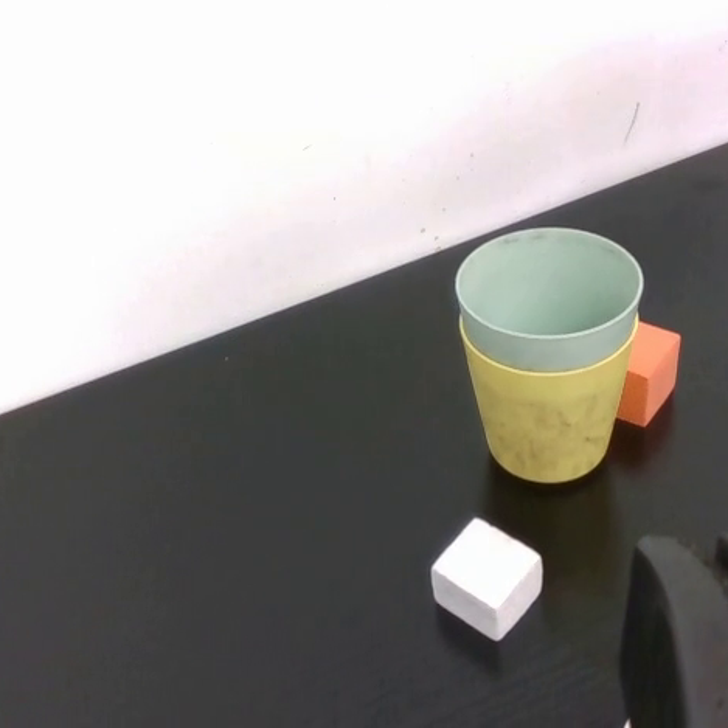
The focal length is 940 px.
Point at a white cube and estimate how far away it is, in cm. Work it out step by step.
Pixel: (486, 576)
Edges: (444, 549), (529, 606)
Apparent size = sqrt((529 - 444)**2 + (606 - 549)**2) = 102 px
Real size ~ 4.4 cm
Depth = focal length * real size / apparent size = 940 * 4.4 / 102 = 40.5 cm
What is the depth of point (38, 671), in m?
0.433
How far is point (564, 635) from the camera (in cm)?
40.7
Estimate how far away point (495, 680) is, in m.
0.396
